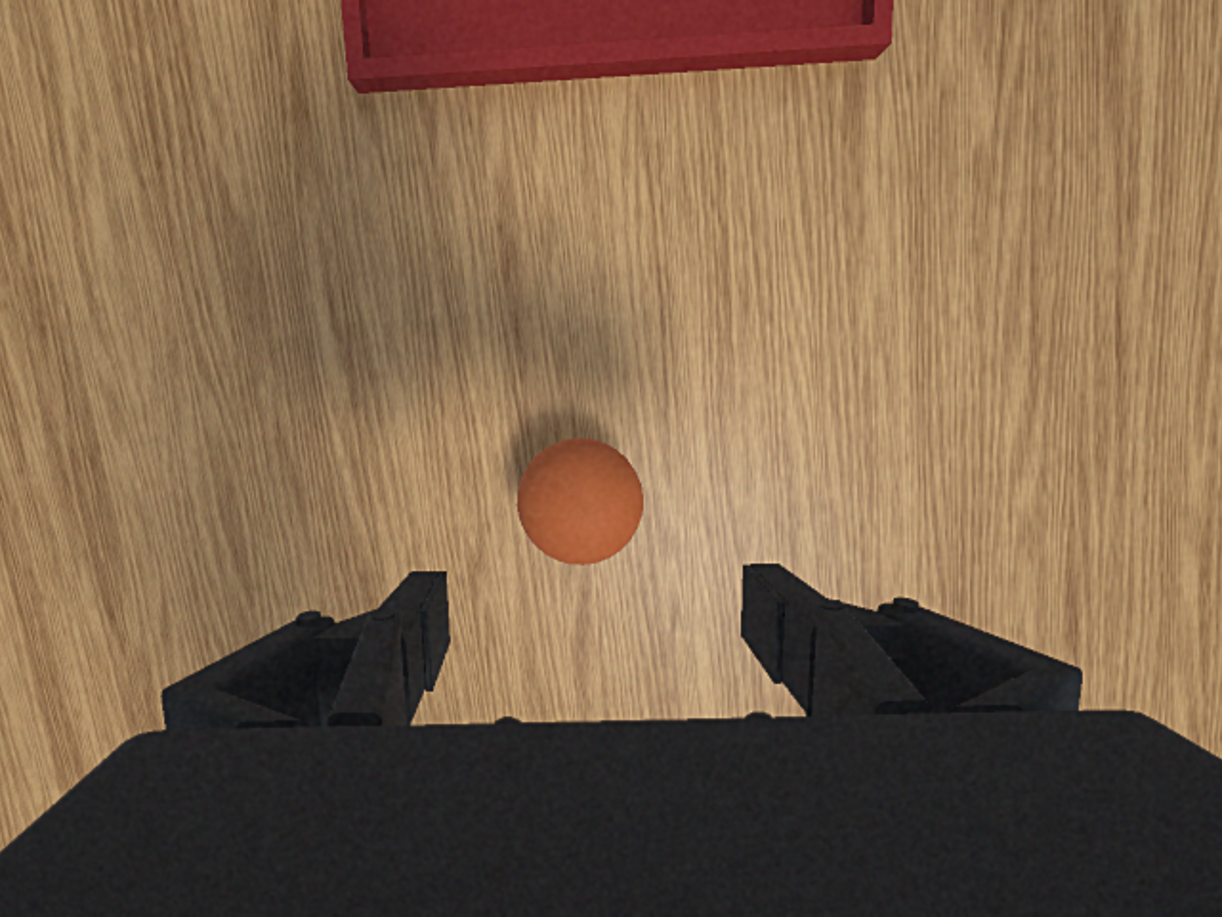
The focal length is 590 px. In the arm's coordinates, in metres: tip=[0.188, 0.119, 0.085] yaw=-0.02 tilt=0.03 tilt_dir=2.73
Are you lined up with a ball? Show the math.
Ball: at (579, 501)
Going straight down, the gripper lands at: (585, 523)
Offset right in the picture: about -0.002 m
Offset up in the picture: about 0.008 m
Picture right, in the arm's axes = (cos(yaw), sin(yaw)) = (cos(-0.02), sin(-0.02)) = (1.000, -0.020)
Picture up, in the arm's axes = (-sin(yaw), cos(yaw)) = (0.020, 1.000)
Move = offset right * picture right + offset up * picture up = -0.002 * (1.000, -0.020) + 0.008 * (0.020, 1.000) = (-0.002, 0.008) m
Target = tip + move = (0.188, 0.119) + (-0.002, 0.008) = (0.186, 0.127) m
Length of the move = sqrt((-0.002)^2 + 0.008^2) = 0.008 m
Lined up (within 0.02 m)? 0.008 < 0.02, so yes
